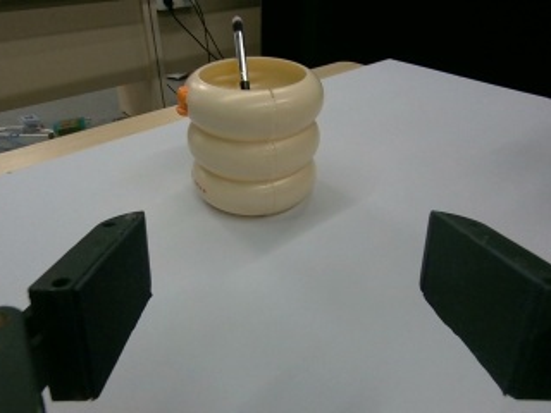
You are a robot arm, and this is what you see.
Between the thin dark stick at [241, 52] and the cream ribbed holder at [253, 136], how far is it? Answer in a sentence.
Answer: It's about 9.3 cm.
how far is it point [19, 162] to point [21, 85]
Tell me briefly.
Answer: 117.1 cm or so.
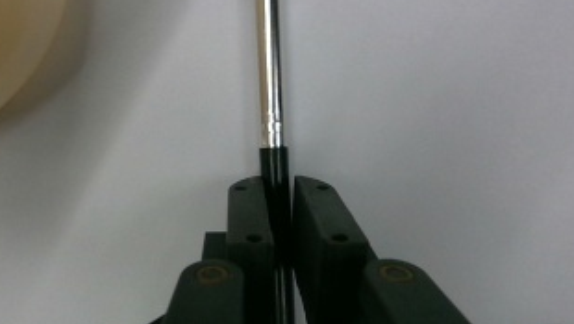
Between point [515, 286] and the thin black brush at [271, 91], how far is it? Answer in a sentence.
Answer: It's about 8.8 cm.
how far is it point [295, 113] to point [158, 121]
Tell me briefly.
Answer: 3.7 cm or so.
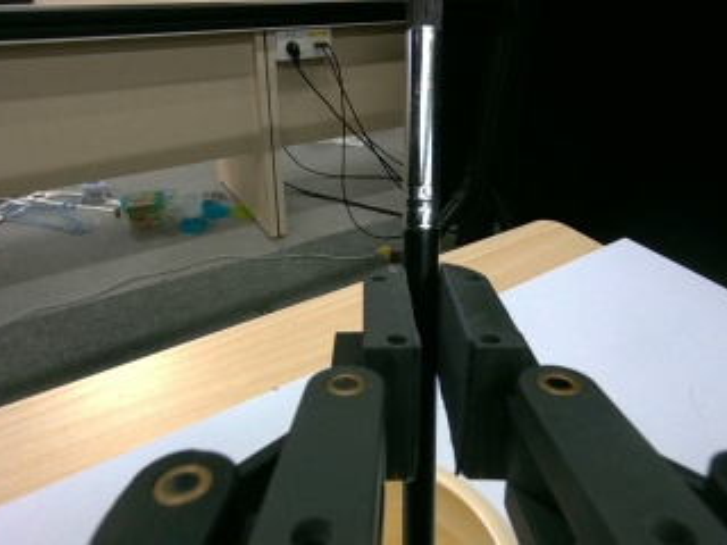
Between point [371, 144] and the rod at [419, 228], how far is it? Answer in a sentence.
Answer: It's about 161.7 cm.
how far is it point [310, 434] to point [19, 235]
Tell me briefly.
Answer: 204.0 cm or so.
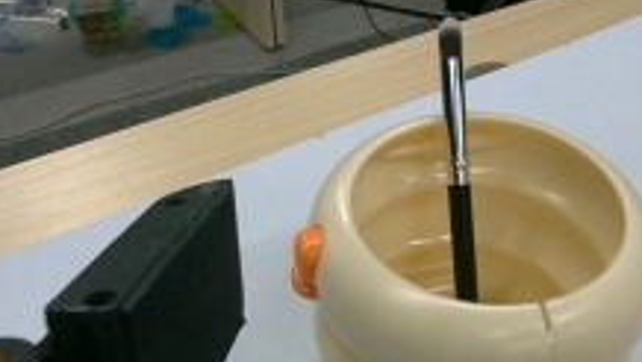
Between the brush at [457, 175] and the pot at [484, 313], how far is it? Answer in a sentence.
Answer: It's about 6.2 cm.
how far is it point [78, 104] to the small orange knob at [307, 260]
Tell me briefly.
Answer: 157.3 cm or so.
